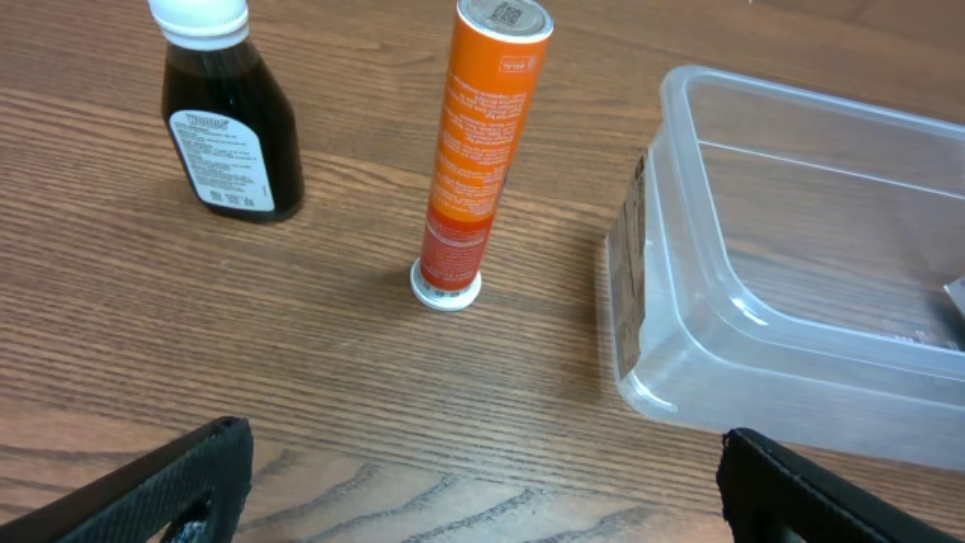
If the arm is centered on the white cap at (x=202, y=23) and needs to be centered on the orange tube bottle at (x=504, y=27), does it move left or right in the camera view?
right
Would a coin placed midway between the dark bottle at (x=226, y=107) and the orange tube bottle at (x=504, y=27) be on the right of the orange tube bottle at (x=504, y=27) in the photo?
no
The container at (x=789, y=261) lands on which side, left or right, if the image is flipped side-to-side?
left
